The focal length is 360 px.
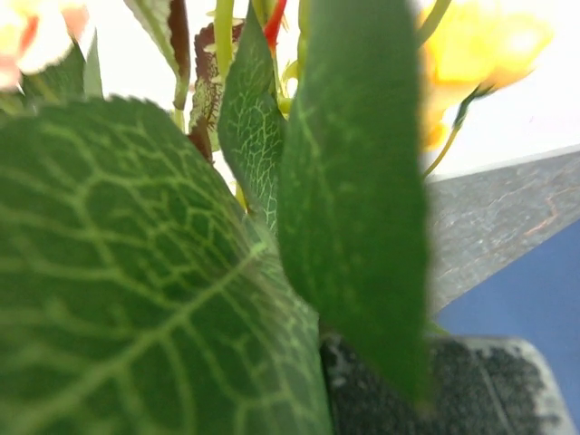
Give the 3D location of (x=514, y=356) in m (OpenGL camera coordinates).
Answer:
(0.021, -0.013, -0.033)

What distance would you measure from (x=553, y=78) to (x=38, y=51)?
2.526ft

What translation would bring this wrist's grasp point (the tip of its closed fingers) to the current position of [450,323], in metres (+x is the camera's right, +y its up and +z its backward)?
(0.238, -0.142, -0.388)

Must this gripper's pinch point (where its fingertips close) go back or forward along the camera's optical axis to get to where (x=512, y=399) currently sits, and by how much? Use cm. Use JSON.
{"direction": "back", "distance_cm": 11.9}

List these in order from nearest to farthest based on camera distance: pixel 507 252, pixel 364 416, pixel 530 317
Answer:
pixel 364 416, pixel 530 317, pixel 507 252

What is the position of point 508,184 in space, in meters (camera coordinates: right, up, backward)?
(0.426, 0.068, -0.702)

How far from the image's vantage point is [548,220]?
63.7 cm

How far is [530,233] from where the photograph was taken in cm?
62.4

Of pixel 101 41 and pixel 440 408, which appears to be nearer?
pixel 440 408

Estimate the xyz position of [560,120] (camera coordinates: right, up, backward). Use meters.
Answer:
(0.538, 0.200, -0.711)

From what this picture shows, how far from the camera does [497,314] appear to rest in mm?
537

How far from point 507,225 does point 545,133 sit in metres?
0.249

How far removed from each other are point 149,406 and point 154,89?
1.842 feet

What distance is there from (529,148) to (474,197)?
198 mm

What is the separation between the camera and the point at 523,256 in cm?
59.6

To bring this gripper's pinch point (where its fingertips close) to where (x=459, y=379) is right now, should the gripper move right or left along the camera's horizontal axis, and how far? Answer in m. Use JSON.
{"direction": "right", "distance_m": 0.016}

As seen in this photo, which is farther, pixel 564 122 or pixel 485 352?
pixel 564 122

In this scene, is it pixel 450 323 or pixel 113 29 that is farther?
pixel 450 323

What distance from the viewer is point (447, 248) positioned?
2.042ft

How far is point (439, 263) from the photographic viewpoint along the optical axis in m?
0.603

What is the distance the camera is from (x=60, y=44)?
6.17 inches

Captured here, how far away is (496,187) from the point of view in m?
0.700

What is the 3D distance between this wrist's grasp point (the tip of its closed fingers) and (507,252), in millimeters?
587

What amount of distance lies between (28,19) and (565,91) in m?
0.817

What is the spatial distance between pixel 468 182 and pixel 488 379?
769mm

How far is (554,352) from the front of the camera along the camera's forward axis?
1.624ft

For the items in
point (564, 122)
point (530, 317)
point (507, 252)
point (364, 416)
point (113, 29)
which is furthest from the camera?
point (564, 122)
